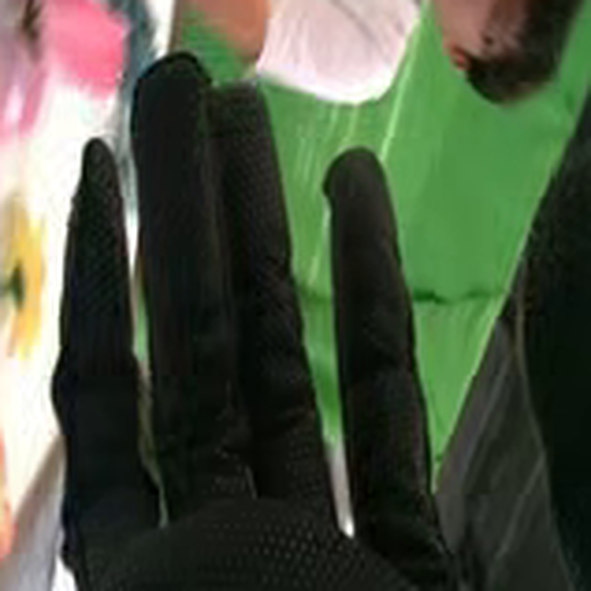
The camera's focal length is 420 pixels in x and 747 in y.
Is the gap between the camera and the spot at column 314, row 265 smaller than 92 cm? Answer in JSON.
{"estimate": false}
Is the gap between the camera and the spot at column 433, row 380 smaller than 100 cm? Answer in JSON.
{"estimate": false}
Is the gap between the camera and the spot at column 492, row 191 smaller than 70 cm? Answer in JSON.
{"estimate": false}
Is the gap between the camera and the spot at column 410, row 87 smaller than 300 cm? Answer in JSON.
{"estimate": true}
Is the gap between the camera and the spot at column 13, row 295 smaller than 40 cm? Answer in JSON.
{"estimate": true}
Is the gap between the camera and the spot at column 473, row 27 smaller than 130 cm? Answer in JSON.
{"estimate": true}
